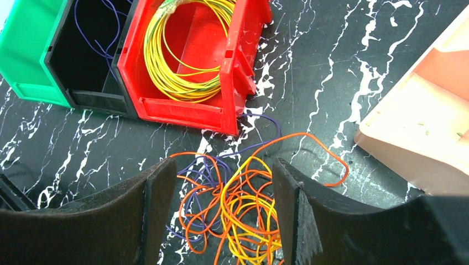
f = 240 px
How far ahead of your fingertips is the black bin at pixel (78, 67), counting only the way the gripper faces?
approx. 18.6 cm
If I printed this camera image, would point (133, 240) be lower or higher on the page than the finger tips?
lower
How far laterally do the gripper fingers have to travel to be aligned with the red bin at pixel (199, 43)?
left: 3.4 cm
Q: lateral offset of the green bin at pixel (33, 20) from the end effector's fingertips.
left: 28.9 cm
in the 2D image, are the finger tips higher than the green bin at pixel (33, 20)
no
